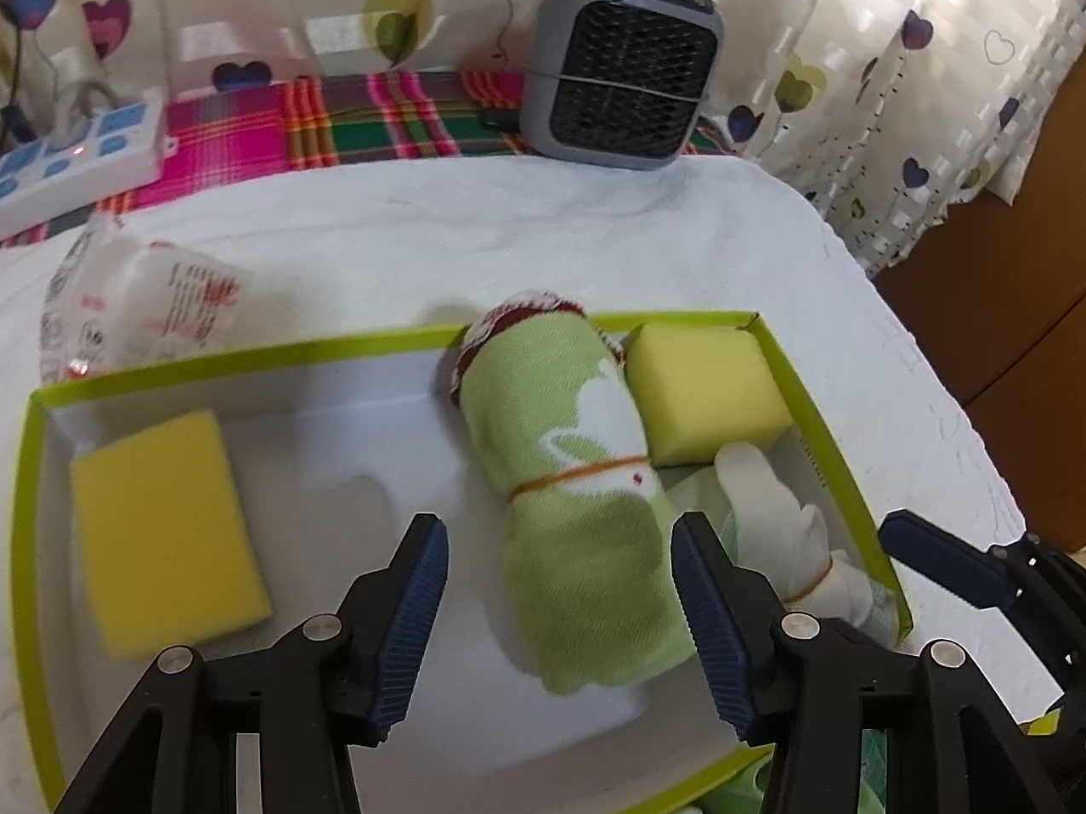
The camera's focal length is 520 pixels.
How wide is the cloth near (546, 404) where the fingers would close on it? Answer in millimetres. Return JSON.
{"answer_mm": 40}
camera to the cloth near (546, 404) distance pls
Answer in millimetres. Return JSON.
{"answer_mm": 139}
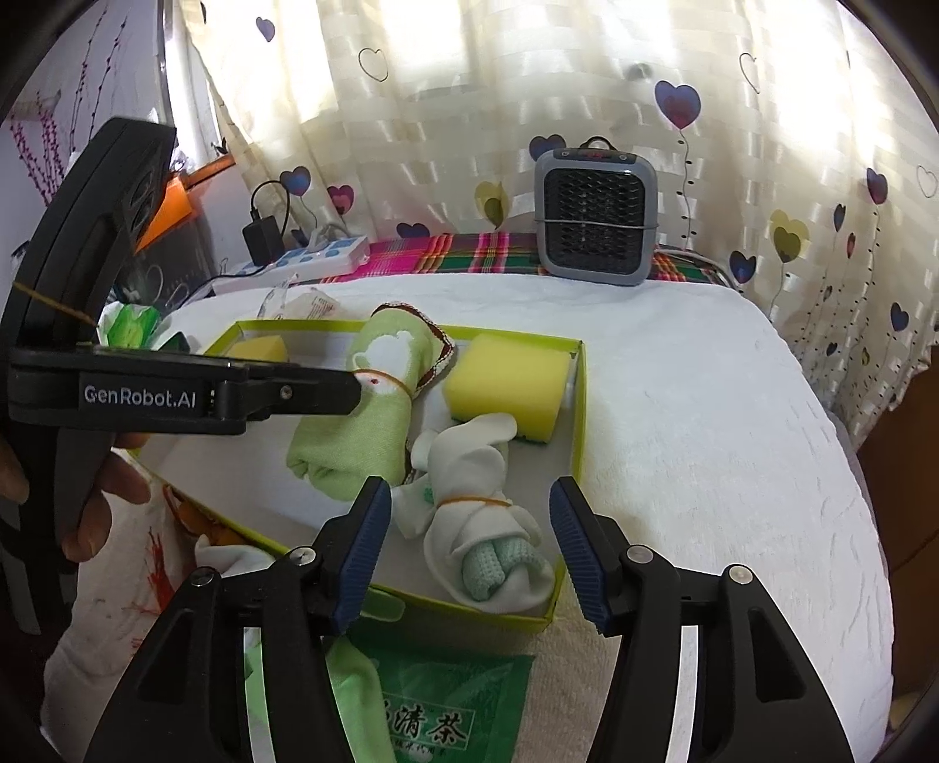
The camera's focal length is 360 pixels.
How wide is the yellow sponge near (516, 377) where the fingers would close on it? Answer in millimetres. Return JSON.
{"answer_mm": 58}
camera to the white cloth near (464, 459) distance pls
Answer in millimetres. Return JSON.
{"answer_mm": 141}
